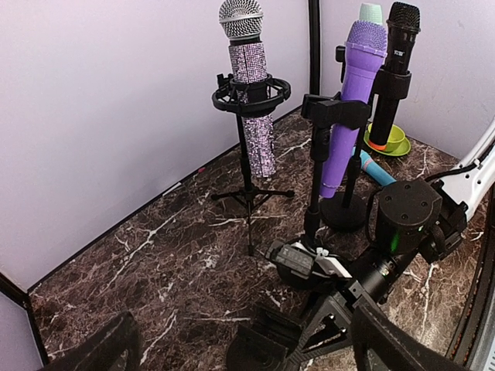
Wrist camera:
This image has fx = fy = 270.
Query: how far ahead of the gripper tips is the tripod stand @ (244, 196) along its axis
Options: 20.1 cm | 42.0 cm | 87.9 cm
Result: 42.0 cm
Query: how far do the fingers have to go forward to get to the purple microphone @ (366, 40)
Options: 33.9 cm | 20.8 cm
Result: 20.8 cm
Query: In the picture from the camera on the wrist, what's the up/down difference between the purple microphone @ (366, 40) and the gripper's direction line?
Options: 13.4 cm up | 13.4 cm down
Result: 13.4 cm up
Query: Quick one: is the purple microphone @ (366, 40) leftward of the tool tip?
Options: No | Yes
Result: No
